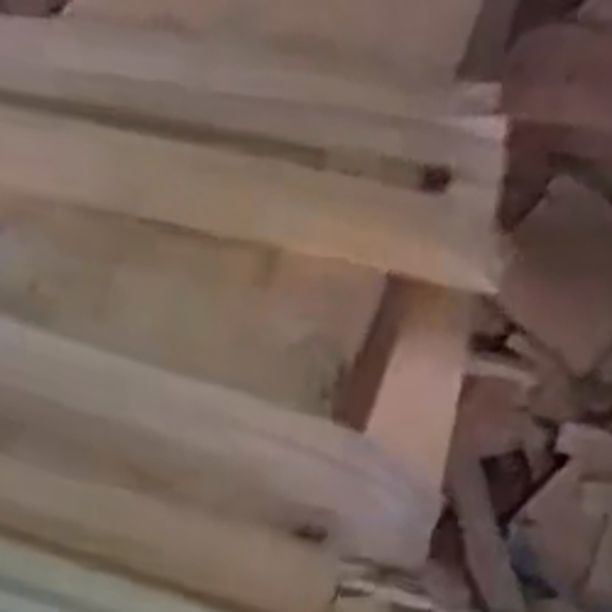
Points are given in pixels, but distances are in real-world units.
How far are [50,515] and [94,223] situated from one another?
1.164ft

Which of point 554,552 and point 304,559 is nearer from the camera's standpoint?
point 304,559

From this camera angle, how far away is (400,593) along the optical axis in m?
1.717

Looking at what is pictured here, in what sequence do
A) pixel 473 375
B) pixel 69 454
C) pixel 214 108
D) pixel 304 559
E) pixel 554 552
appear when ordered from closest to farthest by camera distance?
pixel 304 559 < pixel 69 454 < pixel 214 108 < pixel 554 552 < pixel 473 375

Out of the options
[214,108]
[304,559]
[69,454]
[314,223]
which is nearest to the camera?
[304,559]

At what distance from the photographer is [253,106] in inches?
48.25

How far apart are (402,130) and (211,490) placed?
423mm

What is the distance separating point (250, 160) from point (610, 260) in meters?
0.992

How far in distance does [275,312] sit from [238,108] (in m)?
0.268

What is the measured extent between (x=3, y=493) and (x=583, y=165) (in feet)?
4.540

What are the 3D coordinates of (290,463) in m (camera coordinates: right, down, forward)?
(-0.010, 0.104, 0.908)

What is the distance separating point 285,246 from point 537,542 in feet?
2.478

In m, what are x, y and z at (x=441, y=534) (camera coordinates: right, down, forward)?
(0.170, 0.286, 1.731)

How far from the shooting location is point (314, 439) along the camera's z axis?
2.984ft

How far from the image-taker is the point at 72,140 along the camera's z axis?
1169mm

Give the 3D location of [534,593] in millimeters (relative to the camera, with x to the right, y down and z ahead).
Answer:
(283, 356, 1710)

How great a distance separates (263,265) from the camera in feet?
3.727

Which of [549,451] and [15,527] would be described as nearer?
[15,527]

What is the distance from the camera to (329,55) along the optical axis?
1.308 metres

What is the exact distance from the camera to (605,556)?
5.600ft

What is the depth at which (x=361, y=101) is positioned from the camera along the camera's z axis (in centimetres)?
119.4

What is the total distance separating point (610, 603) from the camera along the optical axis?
1.694 meters

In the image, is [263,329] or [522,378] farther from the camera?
[522,378]
